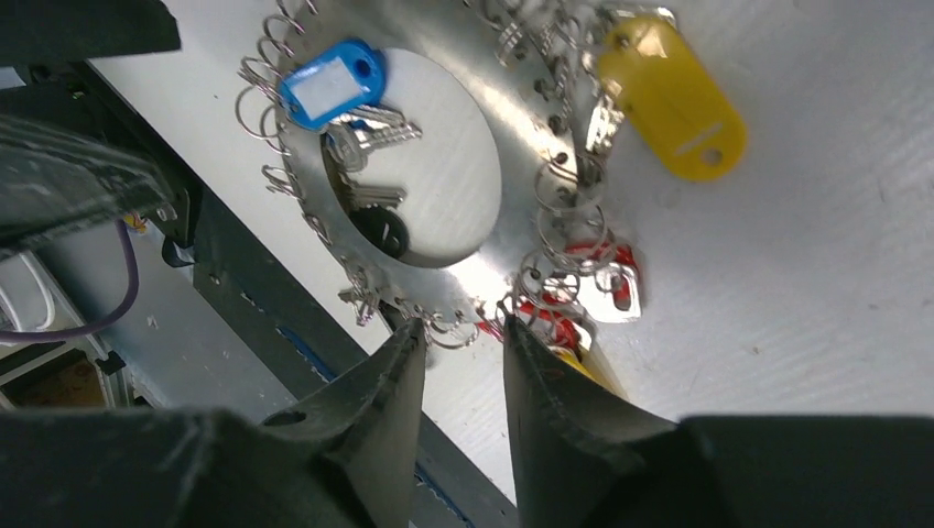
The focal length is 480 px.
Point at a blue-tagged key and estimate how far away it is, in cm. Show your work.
Position in the image: (338, 83)
Opposite edges: (321, 55), (347, 110)
Size in the image = sqrt((347 - 321)^2 + (110 - 55)^2) = 61 px
Actual size: about 2.2 cm
Depth = focal length * actual size / size in the image = 480 * 2.2 / 61 = 17.3 cm
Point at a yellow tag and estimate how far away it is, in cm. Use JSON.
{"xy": [666, 94], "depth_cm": 12.6}
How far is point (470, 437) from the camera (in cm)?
26.1
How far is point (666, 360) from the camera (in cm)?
16.9
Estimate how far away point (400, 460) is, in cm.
8.6
